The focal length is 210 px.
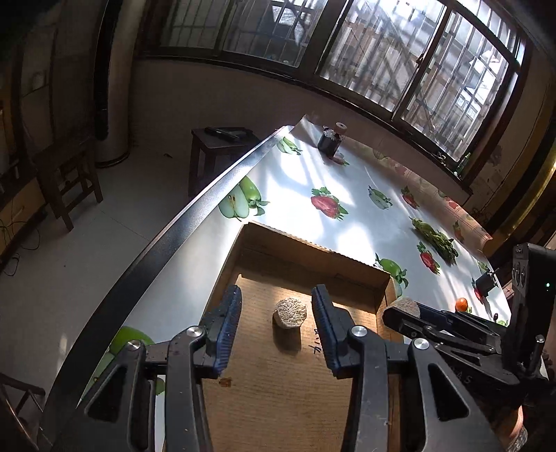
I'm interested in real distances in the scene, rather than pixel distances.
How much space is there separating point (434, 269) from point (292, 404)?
40.9cm

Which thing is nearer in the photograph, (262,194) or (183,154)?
(262,194)

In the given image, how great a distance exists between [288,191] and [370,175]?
1.144ft

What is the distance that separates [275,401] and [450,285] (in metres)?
0.450

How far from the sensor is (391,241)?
379 millimetres

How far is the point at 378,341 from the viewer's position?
68 millimetres

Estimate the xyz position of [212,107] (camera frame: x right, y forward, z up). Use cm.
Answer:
(-43.3, 119.7, 84.7)

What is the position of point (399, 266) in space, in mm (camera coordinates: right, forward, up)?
(220, 336, -57)

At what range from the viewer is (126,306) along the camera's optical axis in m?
0.147

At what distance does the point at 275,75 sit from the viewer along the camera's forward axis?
990 millimetres

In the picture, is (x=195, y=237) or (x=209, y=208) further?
(x=209, y=208)

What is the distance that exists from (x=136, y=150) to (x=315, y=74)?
5.260 ft

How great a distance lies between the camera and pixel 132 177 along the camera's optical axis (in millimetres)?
1298

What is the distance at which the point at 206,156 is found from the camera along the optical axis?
3.223 feet

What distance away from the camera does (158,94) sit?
116.6cm

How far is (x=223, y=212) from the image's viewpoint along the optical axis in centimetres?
25.7

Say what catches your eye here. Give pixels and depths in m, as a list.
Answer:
- stool (221, 143): 0.995 m
- small beige rough chunk (290, 313): 0.192 m
- shallow cardboard box (312, 250): 0.246 m

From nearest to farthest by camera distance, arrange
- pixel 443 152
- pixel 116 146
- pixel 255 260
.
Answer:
1. pixel 255 260
2. pixel 443 152
3. pixel 116 146
